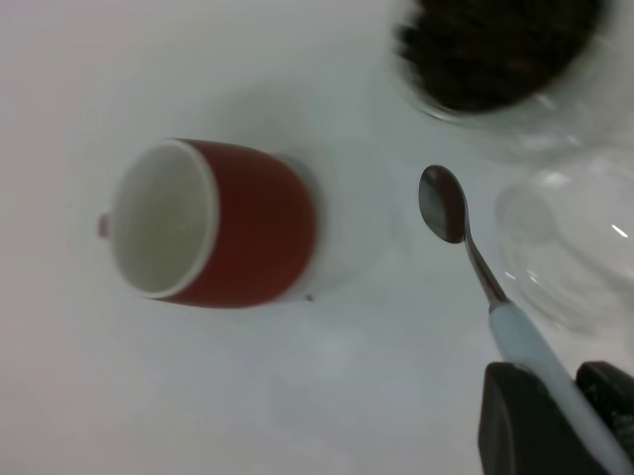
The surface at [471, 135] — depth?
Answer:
30.6 centimetres
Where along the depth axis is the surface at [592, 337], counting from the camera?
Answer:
26.9 centimetres
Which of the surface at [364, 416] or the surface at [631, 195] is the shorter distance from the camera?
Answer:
The surface at [631, 195]
